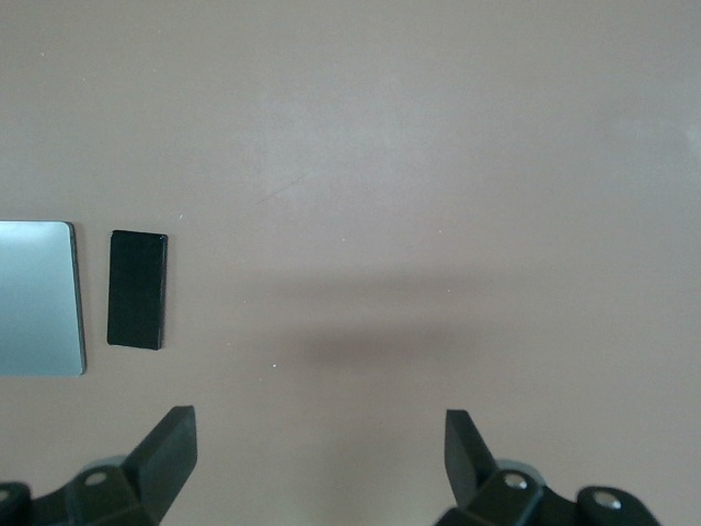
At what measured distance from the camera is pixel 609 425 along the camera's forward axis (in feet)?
1.95

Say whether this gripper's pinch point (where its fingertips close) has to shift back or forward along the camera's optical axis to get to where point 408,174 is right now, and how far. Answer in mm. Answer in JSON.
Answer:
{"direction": "forward", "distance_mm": 383}

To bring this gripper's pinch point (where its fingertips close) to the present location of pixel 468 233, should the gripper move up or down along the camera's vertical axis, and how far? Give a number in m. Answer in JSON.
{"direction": "up", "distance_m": 0.100}

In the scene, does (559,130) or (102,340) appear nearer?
(559,130)

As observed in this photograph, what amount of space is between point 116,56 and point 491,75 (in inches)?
18.50

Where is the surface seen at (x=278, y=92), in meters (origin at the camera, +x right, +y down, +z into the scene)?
(-0.094, -0.217, 0.532)

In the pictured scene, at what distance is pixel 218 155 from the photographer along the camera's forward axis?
0.54 meters

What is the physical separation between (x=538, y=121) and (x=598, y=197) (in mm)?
129

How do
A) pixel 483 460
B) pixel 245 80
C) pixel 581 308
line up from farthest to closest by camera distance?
pixel 581 308, pixel 245 80, pixel 483 460

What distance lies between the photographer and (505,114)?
21.09 inches

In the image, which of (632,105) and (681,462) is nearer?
(632,105)

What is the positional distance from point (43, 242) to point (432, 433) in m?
0.58

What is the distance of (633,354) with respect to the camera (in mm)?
581

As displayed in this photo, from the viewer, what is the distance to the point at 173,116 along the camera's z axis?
1.758 feet

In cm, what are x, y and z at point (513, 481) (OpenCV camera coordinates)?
(3.9, 5.3, 10.3)

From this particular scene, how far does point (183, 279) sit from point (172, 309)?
44mm

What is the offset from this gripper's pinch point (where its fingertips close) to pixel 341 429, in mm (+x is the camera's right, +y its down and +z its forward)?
(-6, 172, 432)

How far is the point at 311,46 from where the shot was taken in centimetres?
52.4

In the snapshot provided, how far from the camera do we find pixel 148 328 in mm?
565

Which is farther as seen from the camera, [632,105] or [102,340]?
[102,340]

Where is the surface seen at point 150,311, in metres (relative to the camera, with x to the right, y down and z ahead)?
(-0.270, 0.063, 0.563)

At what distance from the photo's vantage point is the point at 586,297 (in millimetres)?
569

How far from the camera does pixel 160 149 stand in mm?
542

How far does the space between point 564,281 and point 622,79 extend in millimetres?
264

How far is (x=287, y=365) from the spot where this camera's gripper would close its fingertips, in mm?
434

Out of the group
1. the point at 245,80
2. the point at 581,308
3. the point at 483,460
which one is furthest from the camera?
the point at 581,308

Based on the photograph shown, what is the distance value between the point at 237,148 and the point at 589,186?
460mm
